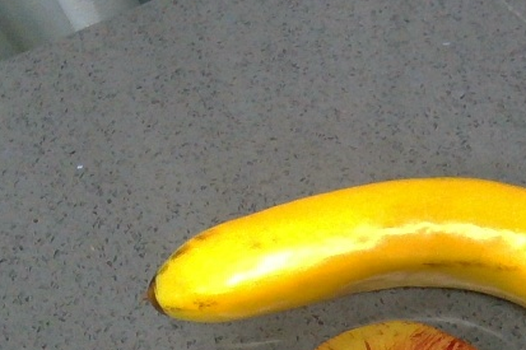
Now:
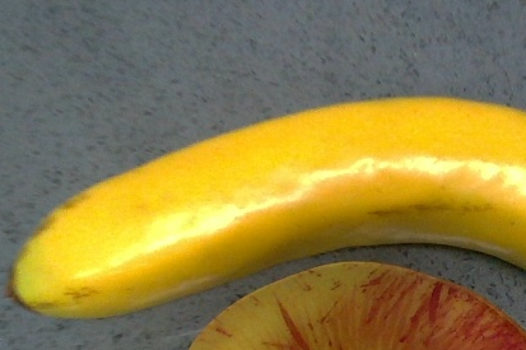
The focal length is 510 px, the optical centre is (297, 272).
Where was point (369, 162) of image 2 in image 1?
[428, 226]
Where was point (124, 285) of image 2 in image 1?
[236, 300]
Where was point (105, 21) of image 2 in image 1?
[218, 84]
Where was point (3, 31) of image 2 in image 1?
[137, 86]
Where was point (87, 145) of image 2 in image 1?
[201, 185]
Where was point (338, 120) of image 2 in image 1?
[406, 192]
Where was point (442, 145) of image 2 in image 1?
[484, 218]
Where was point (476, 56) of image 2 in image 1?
[521, 138]
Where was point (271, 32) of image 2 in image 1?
[353, 104]
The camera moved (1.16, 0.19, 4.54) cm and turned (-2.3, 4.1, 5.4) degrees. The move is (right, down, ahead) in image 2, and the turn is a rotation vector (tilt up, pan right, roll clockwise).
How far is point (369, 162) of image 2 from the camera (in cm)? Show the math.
In image 1: (428, 226)
Lens distortion: small
Without the rotation = (428, 226) rotated by (2.3, -4.1, -5.4) degrees = (385, 196)
Disparity in y = 196 − 162 = 34 px
Pixels from centre = 196 − 272 = -76 px
Depth = (focal length × move down − pixels from centre × move ahead) / disparity = (510 × 0.19 − (-76) × 4.54) / 34 = (96.9 − (-345.04)) / 34 = 441.94 / 34 = 13.0 cm
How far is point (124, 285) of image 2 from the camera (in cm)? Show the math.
In image 1: (236, 300)
Lens distortion: small
Without the rotation = (236, 300) rotated by (2.3, -4.1, -5.4) degrees = (201, 287)
Disparity in x = 201 − 124 = 77 px
Pixels from centre = 201 − 297 = -96 px
Depth = (focal length × move right − pixels from centre × move ahead) / disparity = (510 × 1.16 − (-96) × 4.54) / 77 = (591.6 − (-435.84)) / 77 = 1027.44 / 77 = 13.3 cm
